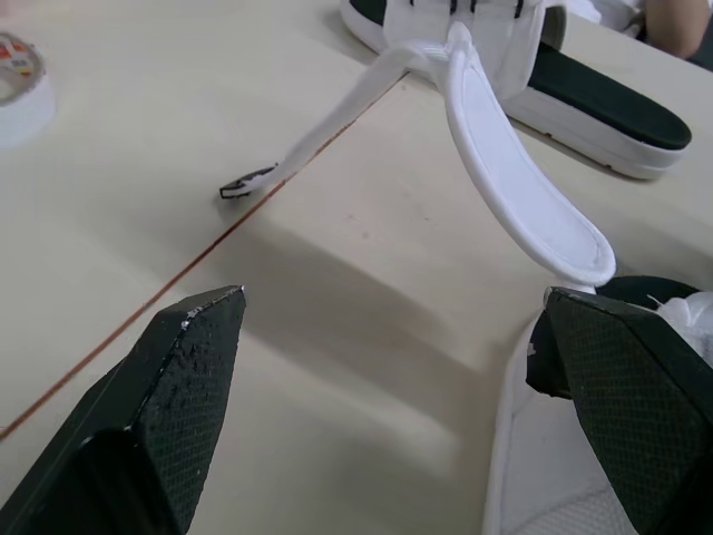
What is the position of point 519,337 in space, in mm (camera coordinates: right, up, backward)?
(64, -27, -172)

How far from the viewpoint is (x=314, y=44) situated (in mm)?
289

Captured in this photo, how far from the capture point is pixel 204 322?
7.6 cm

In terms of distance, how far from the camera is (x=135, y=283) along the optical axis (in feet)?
0.493

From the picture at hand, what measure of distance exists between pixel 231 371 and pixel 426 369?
3.14 inches

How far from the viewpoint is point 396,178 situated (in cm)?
21.7

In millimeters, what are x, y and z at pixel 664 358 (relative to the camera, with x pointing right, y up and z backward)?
(46, -14, -65)

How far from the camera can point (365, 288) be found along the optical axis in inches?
6.76

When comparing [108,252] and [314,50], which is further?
[314,50]

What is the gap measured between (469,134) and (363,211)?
9.5 cm

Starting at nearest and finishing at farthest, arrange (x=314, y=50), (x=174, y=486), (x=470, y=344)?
(x=174, y=486) < (x=470, y=344) < (x=314, y=50)

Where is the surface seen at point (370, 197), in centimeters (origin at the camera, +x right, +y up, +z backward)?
(0.7, 3.3, -20.5)

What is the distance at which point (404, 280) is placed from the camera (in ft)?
0.586

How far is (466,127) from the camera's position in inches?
4.24

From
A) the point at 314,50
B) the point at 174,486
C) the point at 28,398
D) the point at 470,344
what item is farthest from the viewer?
the point at 314,50

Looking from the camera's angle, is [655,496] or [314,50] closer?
[655,496]

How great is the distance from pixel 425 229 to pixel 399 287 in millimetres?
38

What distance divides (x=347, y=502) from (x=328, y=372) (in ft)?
0.129

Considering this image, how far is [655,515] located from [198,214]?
166 millimetres

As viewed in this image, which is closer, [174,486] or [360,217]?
[174,486]

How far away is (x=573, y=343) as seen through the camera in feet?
0.297

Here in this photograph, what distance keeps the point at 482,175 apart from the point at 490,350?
0.267ft

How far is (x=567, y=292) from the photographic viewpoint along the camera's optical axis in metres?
0.098
